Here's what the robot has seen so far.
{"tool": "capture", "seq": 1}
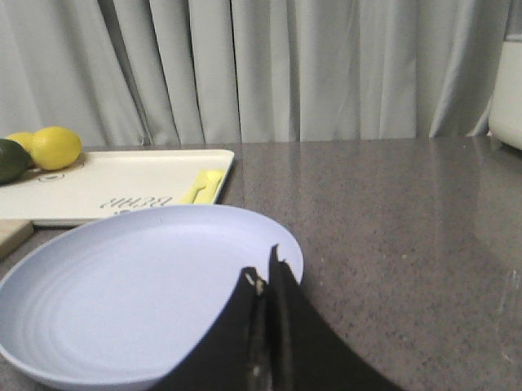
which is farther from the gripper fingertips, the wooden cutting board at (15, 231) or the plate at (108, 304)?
the wooden cutting board

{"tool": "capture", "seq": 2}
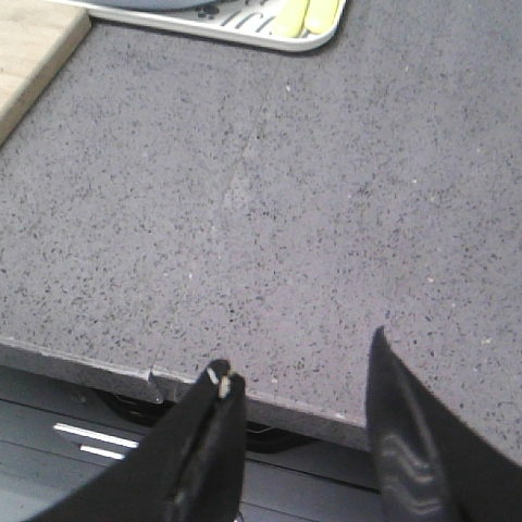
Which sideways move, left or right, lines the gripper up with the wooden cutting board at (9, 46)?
left

